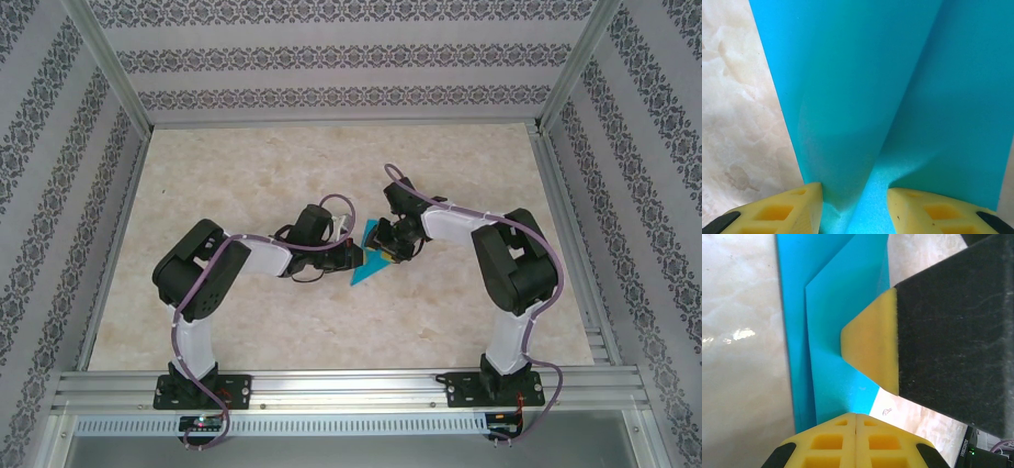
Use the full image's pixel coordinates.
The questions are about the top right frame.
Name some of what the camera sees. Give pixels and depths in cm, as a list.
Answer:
- sheet (863, 97): 7.0 cm

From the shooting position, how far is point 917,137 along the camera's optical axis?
0.068 metres

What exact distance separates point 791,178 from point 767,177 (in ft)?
0.087

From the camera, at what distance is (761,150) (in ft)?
0.406

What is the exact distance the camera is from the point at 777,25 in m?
0.076

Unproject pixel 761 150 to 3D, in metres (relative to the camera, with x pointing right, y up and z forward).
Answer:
(-0.063, -0.020, 0.124)

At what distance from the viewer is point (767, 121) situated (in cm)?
10.7

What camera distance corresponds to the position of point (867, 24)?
60mm

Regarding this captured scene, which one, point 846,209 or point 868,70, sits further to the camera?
point 846,209

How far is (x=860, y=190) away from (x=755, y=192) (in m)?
0.112

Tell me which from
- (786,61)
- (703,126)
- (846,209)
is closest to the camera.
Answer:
(786,61)

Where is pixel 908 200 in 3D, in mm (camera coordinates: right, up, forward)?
(19, -31, 71)

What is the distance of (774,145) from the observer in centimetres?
11.4

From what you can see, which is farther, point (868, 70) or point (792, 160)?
point (792, 160)

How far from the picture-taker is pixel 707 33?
3.81 inches

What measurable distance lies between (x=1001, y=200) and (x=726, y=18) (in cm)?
13.4

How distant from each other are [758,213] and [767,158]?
0.215 ft

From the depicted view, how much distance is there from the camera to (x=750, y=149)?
0.130 meters
